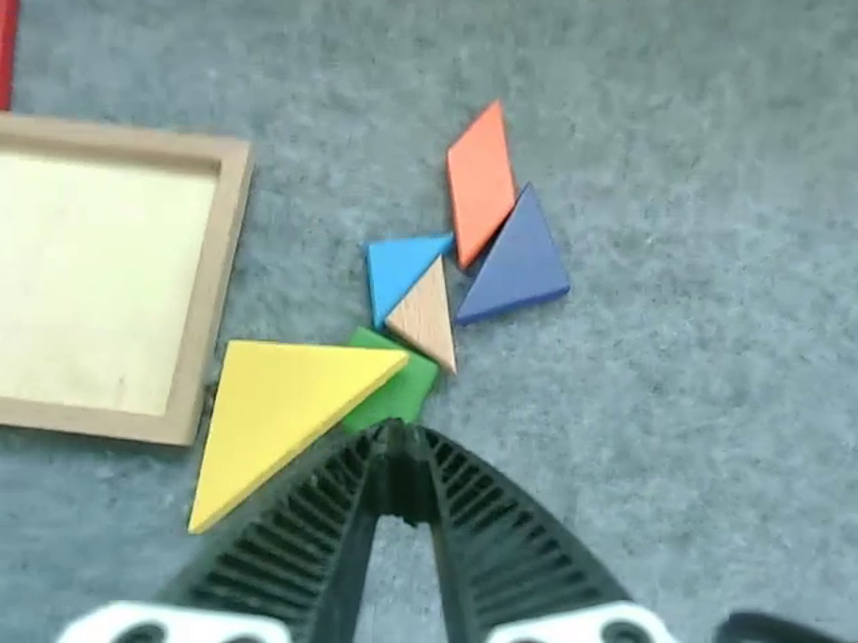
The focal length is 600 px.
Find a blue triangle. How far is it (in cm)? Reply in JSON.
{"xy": [523, 273], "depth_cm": 22.8}
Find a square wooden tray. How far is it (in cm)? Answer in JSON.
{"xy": [121, 217], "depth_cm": 23.6}
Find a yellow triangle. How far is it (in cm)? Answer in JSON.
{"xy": [284, 394], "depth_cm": 20.6}
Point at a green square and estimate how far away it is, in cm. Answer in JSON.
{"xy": [400, 398], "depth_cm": 21.4}
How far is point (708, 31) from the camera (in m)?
0.273
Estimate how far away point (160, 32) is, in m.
0.263
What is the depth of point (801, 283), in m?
0.239
